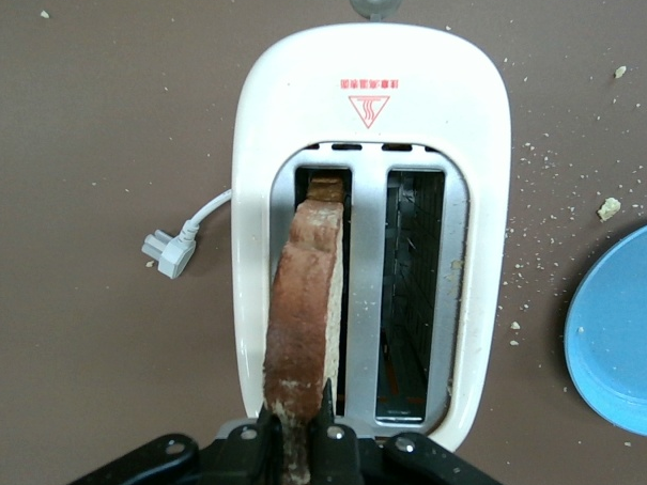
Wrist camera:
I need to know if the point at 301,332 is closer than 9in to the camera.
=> Yes
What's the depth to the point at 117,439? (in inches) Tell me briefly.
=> That's 16in.
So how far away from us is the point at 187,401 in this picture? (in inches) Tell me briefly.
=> Roughly 15in from the viewpoint.
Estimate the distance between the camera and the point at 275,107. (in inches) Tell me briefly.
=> It's roughly 7in from the lens.
